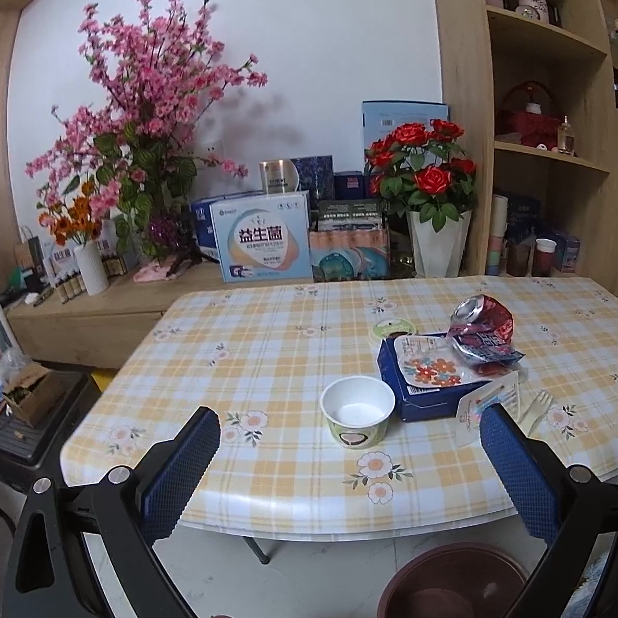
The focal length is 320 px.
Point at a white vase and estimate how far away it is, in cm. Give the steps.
Position in the image: (441, 243)
Endpoints: (412, 245), (465, 244)
Apparent size = √((465 - 412)² + (245 - 244)²) = 53 px
Real size ≈ 14.0 cm
Distance = focal length × real size / apparent size = 320 × 14.0 / 53 = 84.5 cm
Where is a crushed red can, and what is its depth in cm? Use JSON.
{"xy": [485, 318], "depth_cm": 45.9}
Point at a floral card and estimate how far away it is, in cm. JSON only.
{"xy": [428, 368], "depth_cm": 41.4}
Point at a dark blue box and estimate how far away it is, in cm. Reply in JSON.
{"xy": [404, 386], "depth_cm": 38.3}
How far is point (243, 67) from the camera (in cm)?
71.2
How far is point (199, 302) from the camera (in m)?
0.728
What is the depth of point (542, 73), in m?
0.735
